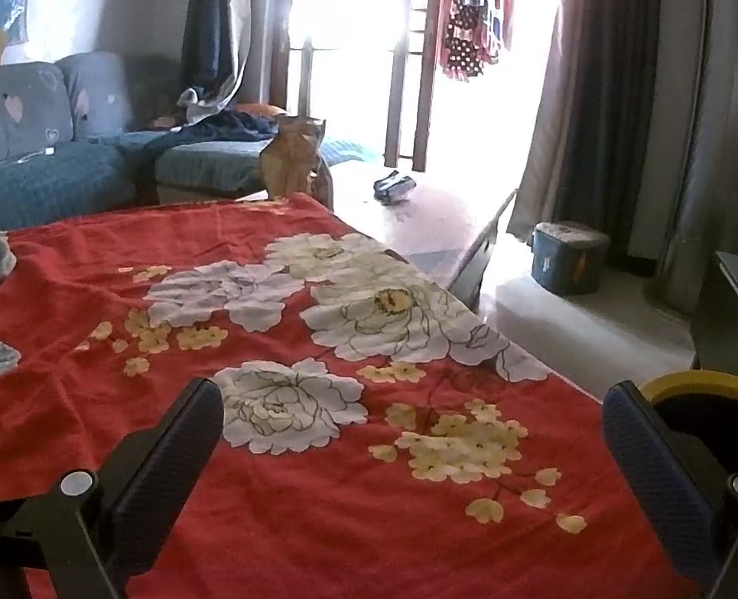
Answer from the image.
Euclidean the spread cloth near 280,519–the surface at 560,471 (metres): 0.17
farther from lens, the spread cloth near 280,519 or the surface at 77,158: surface at 77,158
z offset the surface at 340,151 from the surface at 155,331 (metres): 1.71
the surface at 340,151 ↔ the surface at 489,27 distance (metres): 1.36
